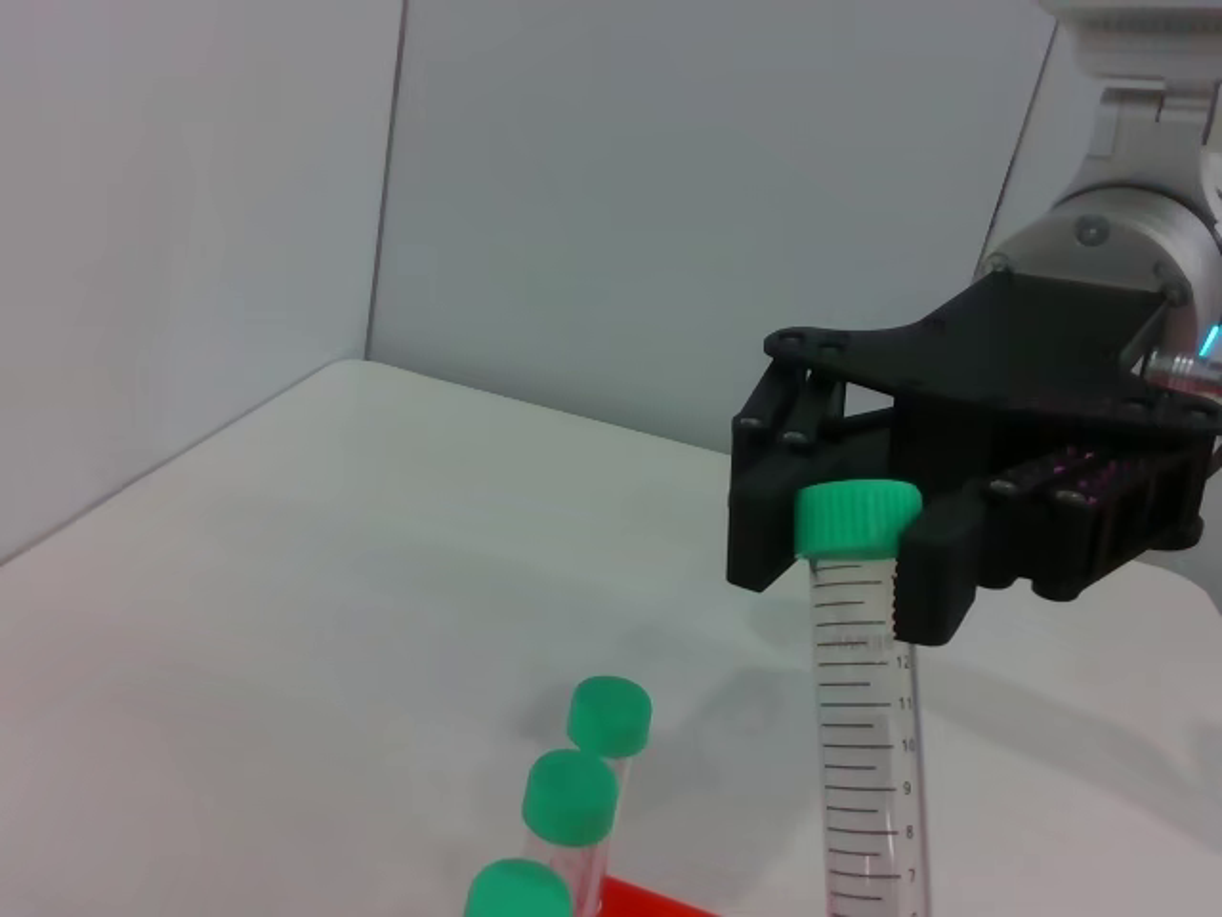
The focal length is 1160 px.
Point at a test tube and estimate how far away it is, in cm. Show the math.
Location: (569, 801)
Edges: (525, 824), (608, 838)
Apparent size = √((608 − 525)² + (838 − 824)²) = 84 px
Real size ≈ 1.9 cm
Depth = focal length × real size / apparent size = 1160 × 1.9 / 84 = 26.2 cm
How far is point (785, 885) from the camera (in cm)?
41.0
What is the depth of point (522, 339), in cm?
78.3
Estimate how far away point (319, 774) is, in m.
0.414
